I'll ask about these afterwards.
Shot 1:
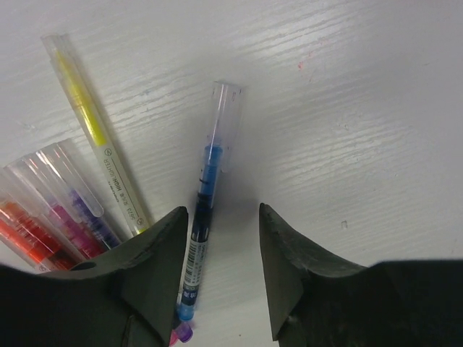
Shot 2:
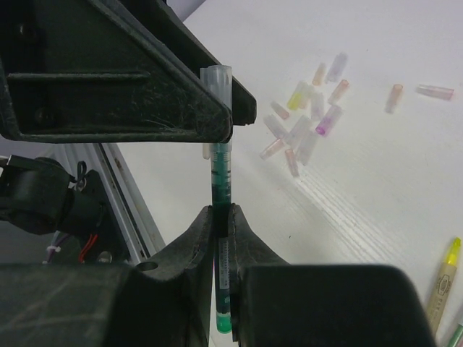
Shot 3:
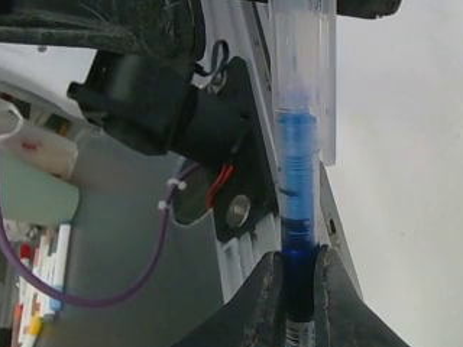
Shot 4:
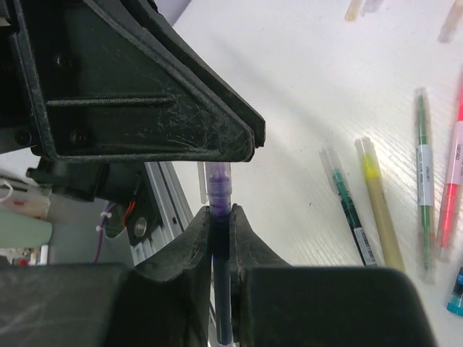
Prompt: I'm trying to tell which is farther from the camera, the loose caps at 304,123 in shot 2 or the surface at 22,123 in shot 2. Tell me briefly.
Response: I'd go with the loose caps at 304,123 in shot 2.

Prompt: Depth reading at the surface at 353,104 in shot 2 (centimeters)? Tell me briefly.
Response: 34.2 centimetres, roughly.

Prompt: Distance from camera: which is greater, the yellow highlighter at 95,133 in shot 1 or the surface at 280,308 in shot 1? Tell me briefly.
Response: The yellow highlighter at 95,133 in shot 1 lies farther out.

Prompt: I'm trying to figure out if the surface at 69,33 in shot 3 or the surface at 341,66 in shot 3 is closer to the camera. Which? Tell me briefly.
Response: The nearer one is the surface at 69,33 in shot 3.

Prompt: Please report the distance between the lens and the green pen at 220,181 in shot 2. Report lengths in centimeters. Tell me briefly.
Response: That's 14.1 centimetres.

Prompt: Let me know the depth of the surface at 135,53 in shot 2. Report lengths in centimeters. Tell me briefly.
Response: Close to 10.7 centimetres.

